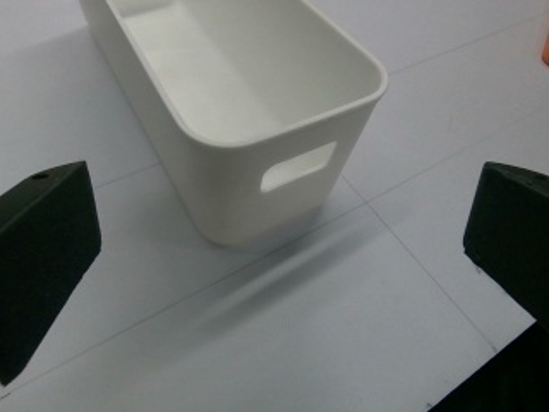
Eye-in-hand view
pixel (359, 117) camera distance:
16.5 cm.
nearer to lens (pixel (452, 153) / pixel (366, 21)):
Pixel (452, 153).
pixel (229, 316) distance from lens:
19.4 cm.
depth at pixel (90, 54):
30.0 cm.
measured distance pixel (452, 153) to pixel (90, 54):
29.7 cm.
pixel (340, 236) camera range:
22.9 cm.
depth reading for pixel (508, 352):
20.0 cm.
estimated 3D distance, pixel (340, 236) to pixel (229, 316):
8.3 cm.
